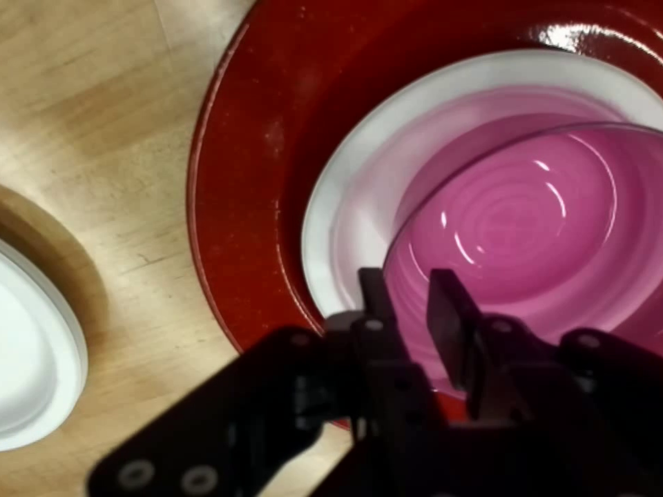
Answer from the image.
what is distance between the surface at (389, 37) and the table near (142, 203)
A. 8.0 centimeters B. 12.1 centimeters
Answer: B
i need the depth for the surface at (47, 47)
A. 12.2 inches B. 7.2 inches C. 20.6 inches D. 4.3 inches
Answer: B
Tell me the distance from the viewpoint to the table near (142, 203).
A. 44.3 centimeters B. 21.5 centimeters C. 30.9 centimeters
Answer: B
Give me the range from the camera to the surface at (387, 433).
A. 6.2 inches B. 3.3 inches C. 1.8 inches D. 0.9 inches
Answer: B
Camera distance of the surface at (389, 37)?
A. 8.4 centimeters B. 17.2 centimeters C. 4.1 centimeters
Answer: B
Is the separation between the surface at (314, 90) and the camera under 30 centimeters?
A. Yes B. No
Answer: A
